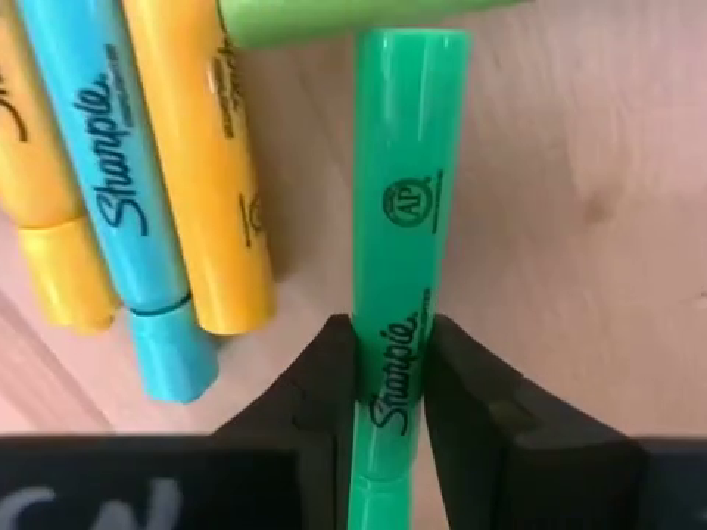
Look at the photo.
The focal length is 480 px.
distance from the green marker near (395,252) to the spot at pixel (203,243)? Use centimeters. Answer: 3.9 centimetres.
Verify: the spot at pixel (304,395) has smaller depth from the camera than the spot at pixel (183,180). Return a boolean. Answer: True
Judging from the image, how far is the spot at pixel (304,395) from the spot at pixel (476,145)? Use centimeters. Answer: 6.6 centimetres.
